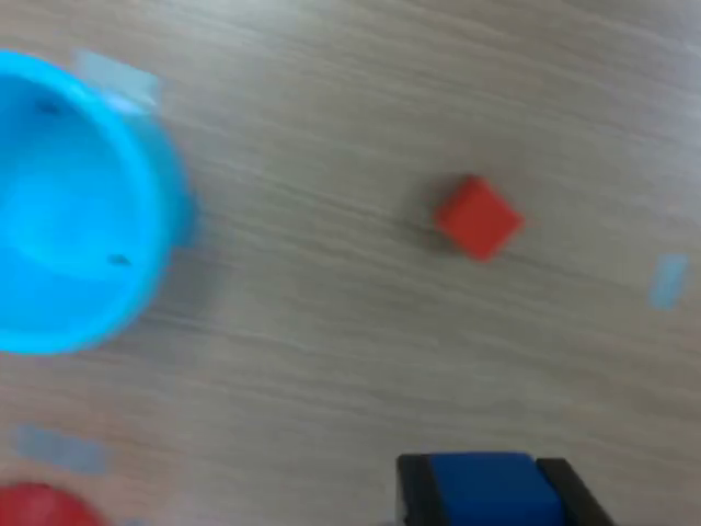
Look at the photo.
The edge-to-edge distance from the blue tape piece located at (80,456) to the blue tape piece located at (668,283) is 26.6 centimeters.
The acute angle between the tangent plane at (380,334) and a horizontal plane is 0°.
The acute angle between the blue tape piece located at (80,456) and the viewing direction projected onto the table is 72°.
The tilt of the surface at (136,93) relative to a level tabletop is 0°.
